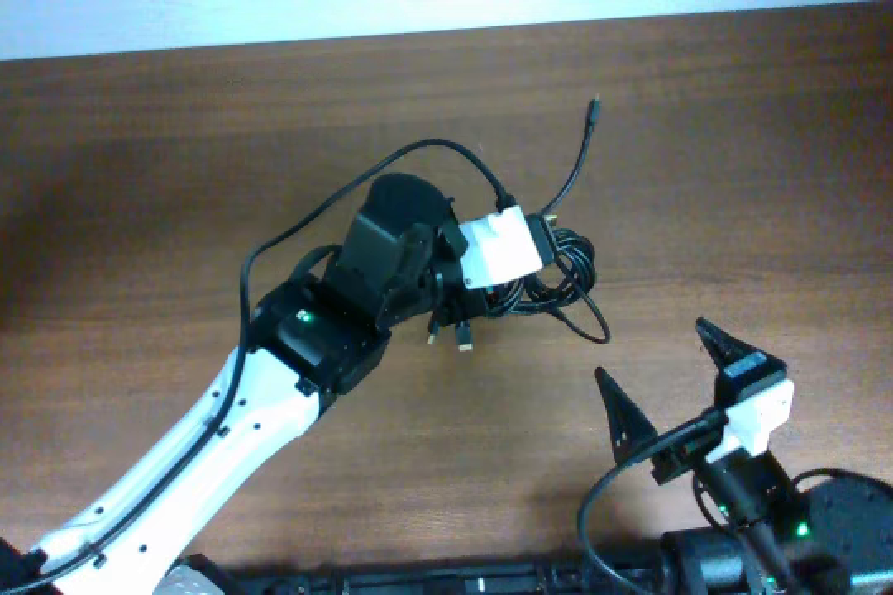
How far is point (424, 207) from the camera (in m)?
0.511
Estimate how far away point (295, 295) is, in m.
0.514
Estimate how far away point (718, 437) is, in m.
0.569
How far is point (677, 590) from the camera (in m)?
0.711
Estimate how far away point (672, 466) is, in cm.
56.6
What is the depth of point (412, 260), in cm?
51.9
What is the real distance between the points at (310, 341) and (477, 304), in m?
0.174
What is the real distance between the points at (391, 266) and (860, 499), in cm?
33.3
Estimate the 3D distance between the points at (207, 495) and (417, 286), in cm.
22.0
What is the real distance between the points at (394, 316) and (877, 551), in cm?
34.3
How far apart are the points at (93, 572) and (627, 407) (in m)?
0.390
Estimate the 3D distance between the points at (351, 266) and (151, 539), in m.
0.210
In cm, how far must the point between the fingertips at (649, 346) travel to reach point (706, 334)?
5.0
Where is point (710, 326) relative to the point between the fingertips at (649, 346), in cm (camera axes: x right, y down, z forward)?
4.8, -1.7, -0.7
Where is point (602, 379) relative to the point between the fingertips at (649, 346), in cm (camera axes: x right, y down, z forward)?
-4.3, 2.6, -1.7
